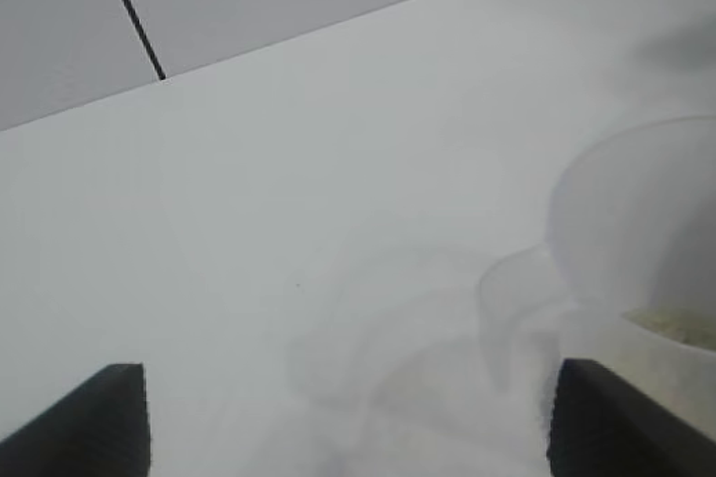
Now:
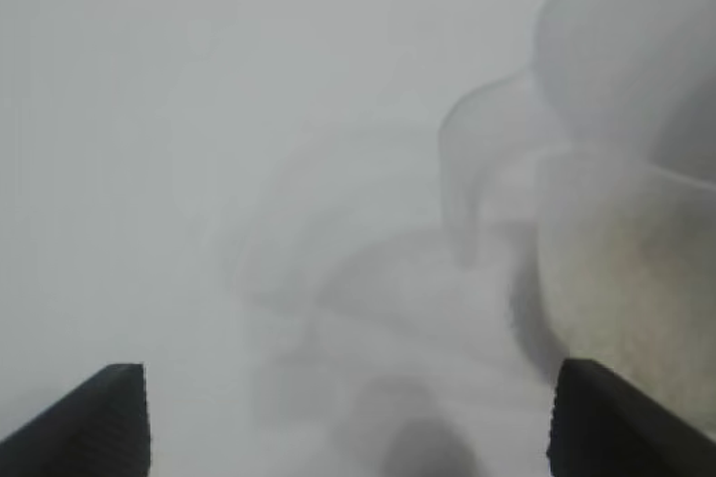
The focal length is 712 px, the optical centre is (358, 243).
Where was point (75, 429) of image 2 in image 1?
on the gripper
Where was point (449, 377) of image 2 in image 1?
[489, 470]
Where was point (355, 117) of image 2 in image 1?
[399, 232]
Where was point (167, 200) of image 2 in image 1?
[239, 309]
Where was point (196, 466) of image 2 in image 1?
out of view
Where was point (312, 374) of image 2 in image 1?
[371, 467]
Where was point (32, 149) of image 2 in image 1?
[120, 262]
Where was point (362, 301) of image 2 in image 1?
[412, 401]
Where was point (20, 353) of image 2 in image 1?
hidden
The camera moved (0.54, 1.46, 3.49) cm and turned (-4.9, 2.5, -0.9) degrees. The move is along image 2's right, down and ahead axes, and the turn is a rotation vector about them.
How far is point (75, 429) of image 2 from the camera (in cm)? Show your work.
In image 1: it moves with the camera, so can't triangulate
Depth by eye ≈ 9.5 cm
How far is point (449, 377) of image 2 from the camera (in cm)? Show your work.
In image 1: (489, 470)
Lens distortion: small
Without the rotation = (489, 470) rotated by (4.9, -2.5, 0.9) degrees = (451, 405)
Shift in y = 405 - 377 = 28 px
Pixels from centre = 405 - 243 = 162 px
Depth = (focal length · move down - pixels from centre · move ahead) / shift = (712 · 1.46 - 162 · 3.49) / 28 = (1039.52 - 565.38) / 28 = 474.14 / 28 = 16.9 cm
